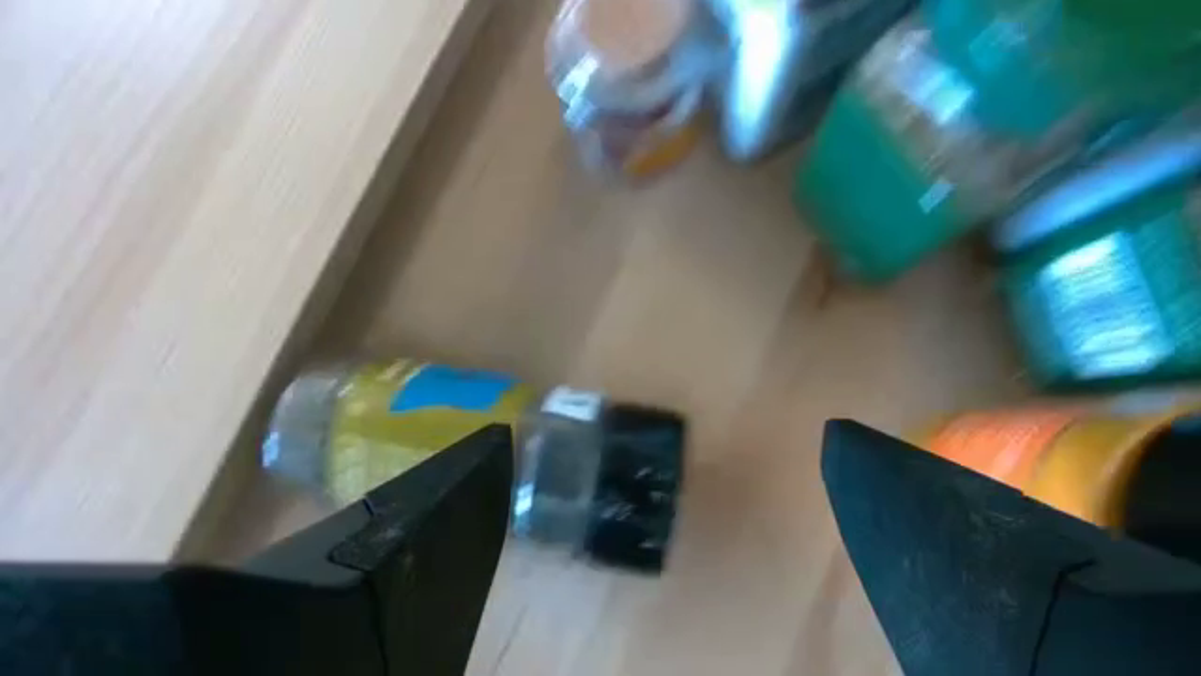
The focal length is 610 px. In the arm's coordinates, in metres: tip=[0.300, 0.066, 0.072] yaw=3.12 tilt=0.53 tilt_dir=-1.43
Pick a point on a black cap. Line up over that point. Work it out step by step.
Black cap: at (640, 479)
Going straight down, the gripper lands at: (661, 448)
Error right in the image ≈ -0.005 m
Error up in the image ≈ -0.007 m
Image right, in the arm's axes = (cos(yaw), sin(yaw)) = (cos(3.12), sin(3.12)) = (-1.000, 0.022)
Image up, in the arm's axes = (-sin(yaw), cos(yaw)) = (-0.022, -1.000)
Move = error right × image right + error up × image up = -0.005 × (-1.000, 0.022) + (-0.007) × (-0.022, -1.000) = (0.005, 0.007) m
Target = tip + move = (0.300, 0.066) + (0.005, 0.007) = (0.305, 0.073) m
Distance to move = √(0.005² + 0.007²) = 0.009 m
Lined up to begin with (within 0.02 m)? 0.009 < 0.02, so yes
